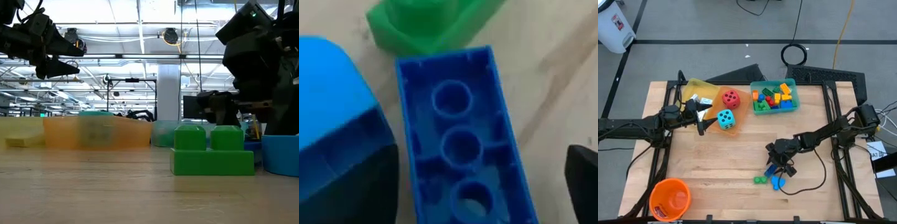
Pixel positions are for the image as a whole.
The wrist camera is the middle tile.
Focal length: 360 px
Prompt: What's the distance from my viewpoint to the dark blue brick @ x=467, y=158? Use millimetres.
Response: Close to 104 mm.

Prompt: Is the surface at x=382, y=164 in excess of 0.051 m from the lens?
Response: yes

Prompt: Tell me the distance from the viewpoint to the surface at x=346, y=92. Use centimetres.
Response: Close to 9.6 cm.

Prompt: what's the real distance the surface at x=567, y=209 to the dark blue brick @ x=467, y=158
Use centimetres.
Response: Best guess: 4.1 cm.

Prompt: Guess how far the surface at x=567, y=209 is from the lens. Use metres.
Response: Approximately 0.118 m.

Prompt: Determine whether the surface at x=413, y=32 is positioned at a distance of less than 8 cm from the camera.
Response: no

